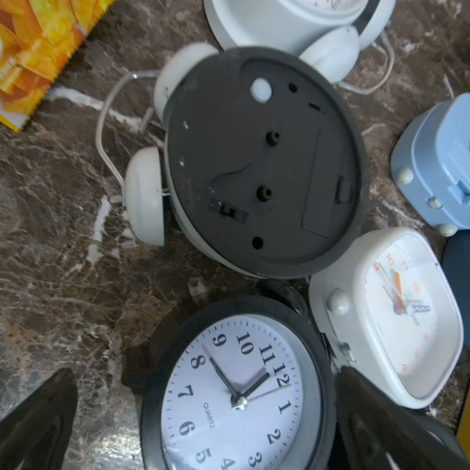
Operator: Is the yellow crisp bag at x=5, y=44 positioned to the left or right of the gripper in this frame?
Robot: Left.
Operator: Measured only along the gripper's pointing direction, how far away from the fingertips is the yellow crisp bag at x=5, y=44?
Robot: 10 centimetres.
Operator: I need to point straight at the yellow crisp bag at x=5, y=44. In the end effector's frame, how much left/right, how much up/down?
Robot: Left 10 centimetres and up 11 centimetres.
